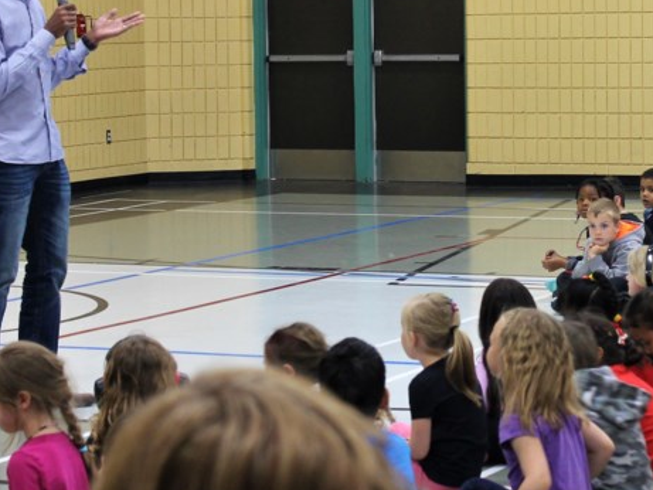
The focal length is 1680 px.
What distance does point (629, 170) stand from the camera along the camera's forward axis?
46.6 ft

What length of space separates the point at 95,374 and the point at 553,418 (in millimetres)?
3295

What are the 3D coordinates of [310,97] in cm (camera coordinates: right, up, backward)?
(-14, 138, -1559)

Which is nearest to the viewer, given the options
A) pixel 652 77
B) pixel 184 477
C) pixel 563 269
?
pixel 184 477

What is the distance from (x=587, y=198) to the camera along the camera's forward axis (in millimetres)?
8164

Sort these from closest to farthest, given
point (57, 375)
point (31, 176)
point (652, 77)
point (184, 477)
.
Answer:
point (184, 477)
point (57, 375)
point (31, 176)
point (652, 77)

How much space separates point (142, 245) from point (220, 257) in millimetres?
868

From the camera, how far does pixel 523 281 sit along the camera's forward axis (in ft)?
31.3

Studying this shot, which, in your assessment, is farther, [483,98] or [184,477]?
[483,98]

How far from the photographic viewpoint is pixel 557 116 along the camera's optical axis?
47.2 ft

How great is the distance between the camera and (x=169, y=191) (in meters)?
15.0

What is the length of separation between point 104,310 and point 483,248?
10.1 ft

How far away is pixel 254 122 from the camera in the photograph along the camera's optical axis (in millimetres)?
15693

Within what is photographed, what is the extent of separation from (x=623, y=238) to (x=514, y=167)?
291 inches

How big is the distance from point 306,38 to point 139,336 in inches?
454

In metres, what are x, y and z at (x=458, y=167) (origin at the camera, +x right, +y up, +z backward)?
(1.20, 0.70, -15.17)

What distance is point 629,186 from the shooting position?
14076mm

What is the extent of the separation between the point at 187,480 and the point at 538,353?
115 inches

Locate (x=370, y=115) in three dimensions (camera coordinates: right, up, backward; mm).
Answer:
(403, 1191, -15383)

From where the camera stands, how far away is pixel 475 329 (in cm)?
795

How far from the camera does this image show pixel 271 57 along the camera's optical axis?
51.4 ft

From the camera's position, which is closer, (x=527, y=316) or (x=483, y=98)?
(x=527, y=316)

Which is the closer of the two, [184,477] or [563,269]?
[184,477]
